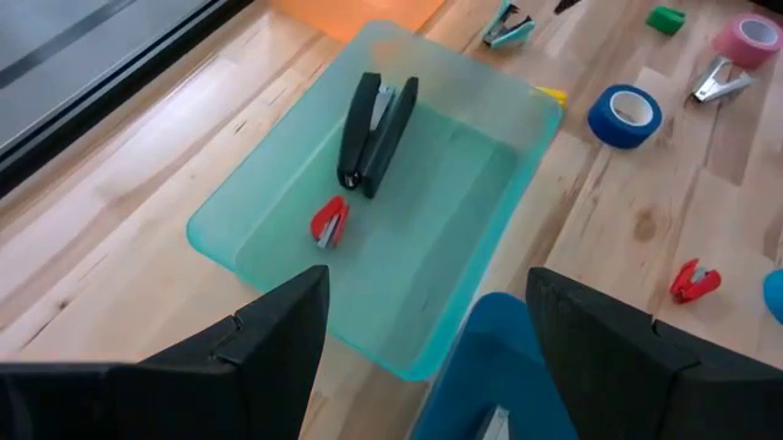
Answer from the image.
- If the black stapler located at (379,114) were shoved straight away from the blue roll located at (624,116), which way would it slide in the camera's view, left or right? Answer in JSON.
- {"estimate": "left"}
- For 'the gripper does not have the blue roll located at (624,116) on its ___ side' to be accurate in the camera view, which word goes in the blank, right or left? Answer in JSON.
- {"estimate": "left"}
